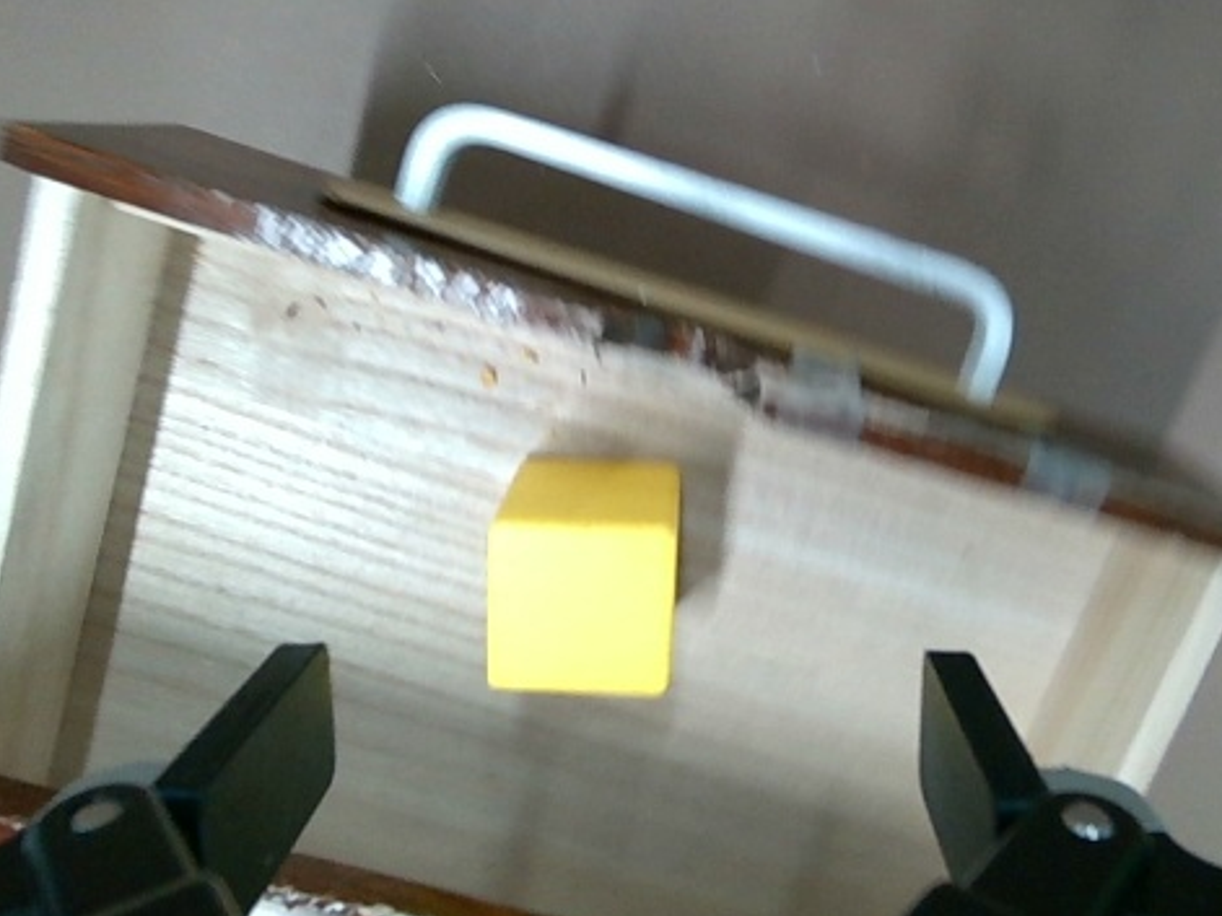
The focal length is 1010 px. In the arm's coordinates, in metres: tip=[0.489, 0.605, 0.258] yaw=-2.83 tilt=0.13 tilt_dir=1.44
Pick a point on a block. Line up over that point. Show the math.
Block: at (585, 574)
Where the gripper would land: (688, 396)
Offset right in the image ~ -0.025 m
Offset up in the image ~ -0.032 m
Image right, in the arm's axes = (cos(yaw), sin(yaw)) = (cos(-2.83), sin(-2.83)) = (-0.952, -0.307)
Image up, in the arm's axes = (-sin(yaw), cos(yaw)) = (0.307, -0.952)
Move = offset right * image right + offset up * image up = -0.025 * (-0.952, -0.307) + (-0.032) * (0.307, -0.952) = (0.014, 0.038) m
Goal = tip + move = (0.489, 0.605) + (0.014, 0.038) = (0.503, 0.643) m
Length of the move = sqrt(0.014**2 + 0.038**2) = 0.040 m
Lined up before moving (within 0.02 m)? 0.040 >= 0.02, so no
